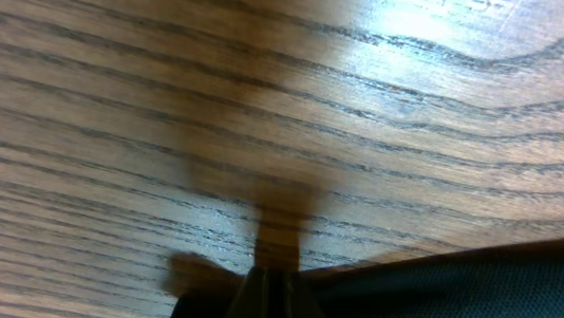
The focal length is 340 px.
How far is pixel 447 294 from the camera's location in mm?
96

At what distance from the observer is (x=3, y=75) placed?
0.075m

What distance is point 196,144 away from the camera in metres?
0.081

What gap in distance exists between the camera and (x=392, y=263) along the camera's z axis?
0.095 metres

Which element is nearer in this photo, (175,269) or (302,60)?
(302,60)

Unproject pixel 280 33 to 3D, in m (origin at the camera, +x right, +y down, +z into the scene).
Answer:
(0.000, -0.025, 0.070)

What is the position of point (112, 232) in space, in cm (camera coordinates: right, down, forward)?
(-4.6, 2.0, 9.3)

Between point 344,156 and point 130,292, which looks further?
point 130,292

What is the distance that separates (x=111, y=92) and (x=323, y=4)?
0.049 metres

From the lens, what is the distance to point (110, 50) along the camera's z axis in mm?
72

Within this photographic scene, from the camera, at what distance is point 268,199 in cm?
8.7

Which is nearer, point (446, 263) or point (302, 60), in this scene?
point (302, 60)

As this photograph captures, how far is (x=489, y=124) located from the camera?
0.252 ft

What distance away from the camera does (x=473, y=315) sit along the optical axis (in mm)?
97

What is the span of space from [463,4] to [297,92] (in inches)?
1.43

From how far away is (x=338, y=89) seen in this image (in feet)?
0.244

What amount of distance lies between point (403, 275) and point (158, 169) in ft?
0.236

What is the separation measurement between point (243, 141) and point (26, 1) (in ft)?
0.170

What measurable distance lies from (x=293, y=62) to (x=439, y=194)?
49 mm

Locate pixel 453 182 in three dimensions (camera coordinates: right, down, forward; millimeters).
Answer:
(42, 6, 83)

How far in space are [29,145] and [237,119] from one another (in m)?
0.052
